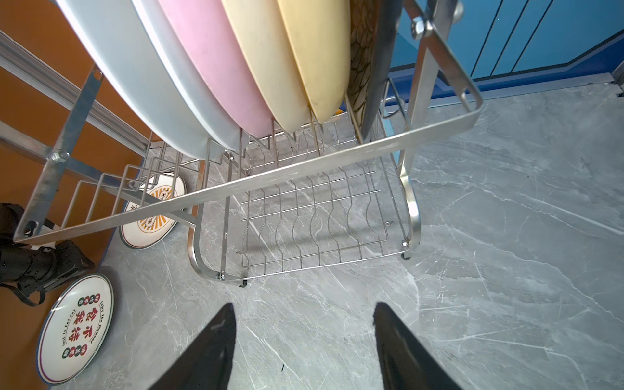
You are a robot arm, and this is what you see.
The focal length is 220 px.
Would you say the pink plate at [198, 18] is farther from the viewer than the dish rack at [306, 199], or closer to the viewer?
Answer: Closer
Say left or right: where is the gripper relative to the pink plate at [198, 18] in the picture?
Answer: Right
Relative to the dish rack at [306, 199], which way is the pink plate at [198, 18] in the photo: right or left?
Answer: Left
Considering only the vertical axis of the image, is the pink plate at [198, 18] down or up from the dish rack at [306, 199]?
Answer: Up
